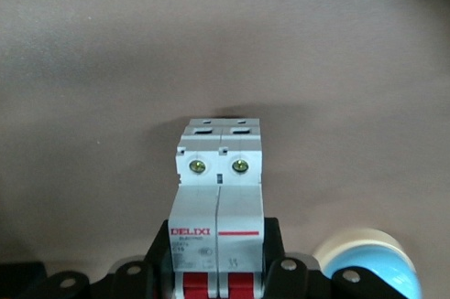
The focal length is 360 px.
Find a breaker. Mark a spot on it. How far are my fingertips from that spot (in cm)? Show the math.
Where the fingertips would meet: at (219, 237), depth ≈ 16.4 cm
Breaker: at (215, 223), depth ≈ 13.4 cm
Ahead = object depth - fingertip depth = 13.4 - 16.4 = -3.0 cm
Right of the fingertips ≈ 0.0 cm
Down from the fingertips ≈ -1.6 cm
Straight-line distance = √(ahead² + right² + down²) = √((-3.0)² + 0.0² + (-1.6)²) = 3.4 cm
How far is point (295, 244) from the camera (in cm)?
22.8
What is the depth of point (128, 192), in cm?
21.7
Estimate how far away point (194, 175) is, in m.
0.153
